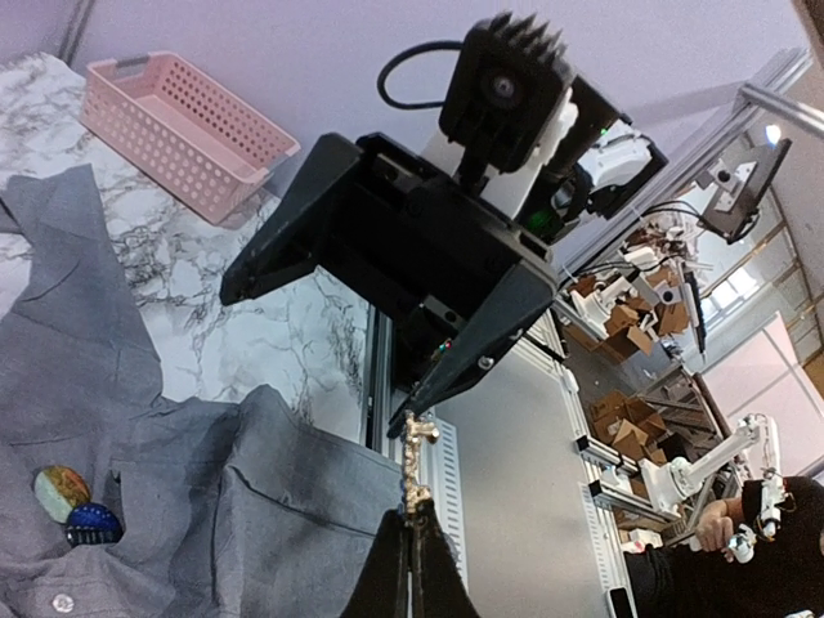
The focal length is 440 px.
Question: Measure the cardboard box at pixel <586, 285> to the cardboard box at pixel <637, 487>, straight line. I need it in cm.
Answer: ~75.2 centimetres.

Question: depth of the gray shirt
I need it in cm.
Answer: ~32.0 centimetres.

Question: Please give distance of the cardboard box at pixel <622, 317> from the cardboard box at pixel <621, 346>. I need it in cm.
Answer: ~34.3 centimetres.

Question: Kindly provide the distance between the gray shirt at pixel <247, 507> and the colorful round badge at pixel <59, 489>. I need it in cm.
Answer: ~15.4 centimetres.

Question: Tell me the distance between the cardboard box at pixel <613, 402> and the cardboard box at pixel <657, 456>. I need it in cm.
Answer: ~53.7 centimetres.

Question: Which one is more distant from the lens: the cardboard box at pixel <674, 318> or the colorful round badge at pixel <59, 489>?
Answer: The cardboard box.

